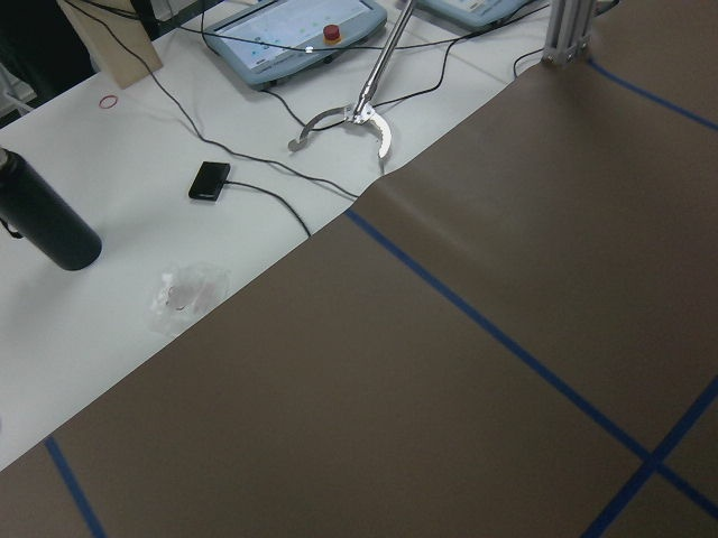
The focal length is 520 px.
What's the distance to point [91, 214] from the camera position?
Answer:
76.1 centimeters
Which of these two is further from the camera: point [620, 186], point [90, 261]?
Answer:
point [90, 261]
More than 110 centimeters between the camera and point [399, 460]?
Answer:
no
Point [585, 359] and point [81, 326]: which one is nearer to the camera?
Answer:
point [585, 359]
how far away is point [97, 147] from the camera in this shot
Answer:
84.0 centimeters
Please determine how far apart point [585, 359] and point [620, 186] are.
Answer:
23.3 centimeters
